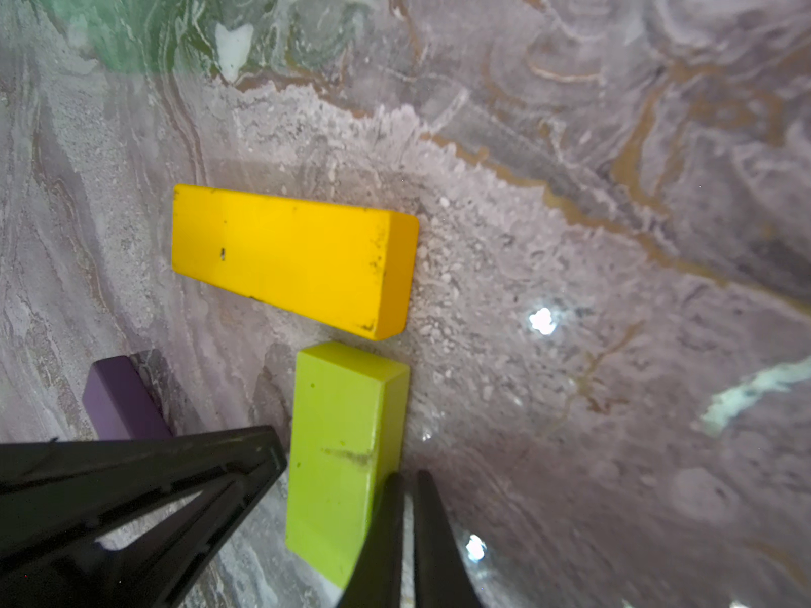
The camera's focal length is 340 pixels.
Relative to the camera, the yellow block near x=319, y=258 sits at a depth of 9.0 cm.
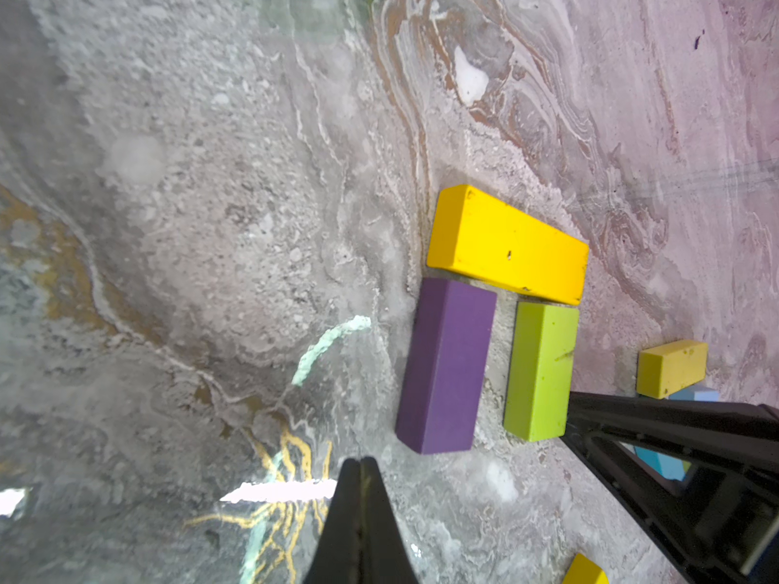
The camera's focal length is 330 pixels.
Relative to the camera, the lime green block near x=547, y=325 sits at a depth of 15.1 cm.
